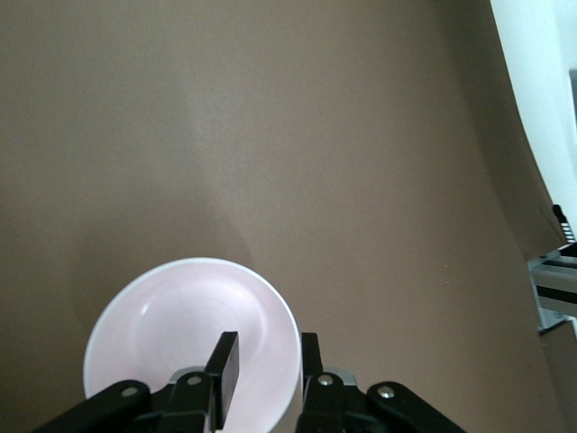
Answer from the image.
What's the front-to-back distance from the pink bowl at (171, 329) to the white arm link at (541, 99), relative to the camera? Estimated 101 mm.
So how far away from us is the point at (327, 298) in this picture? I'd say 273 mm.
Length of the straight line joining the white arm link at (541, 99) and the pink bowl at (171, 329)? approx 385 mm
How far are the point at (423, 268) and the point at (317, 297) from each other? My estimate is 95 mm.
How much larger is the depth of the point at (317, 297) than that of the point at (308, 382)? Just about 154 mm.
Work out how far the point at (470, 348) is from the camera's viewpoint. 304 mm or so.
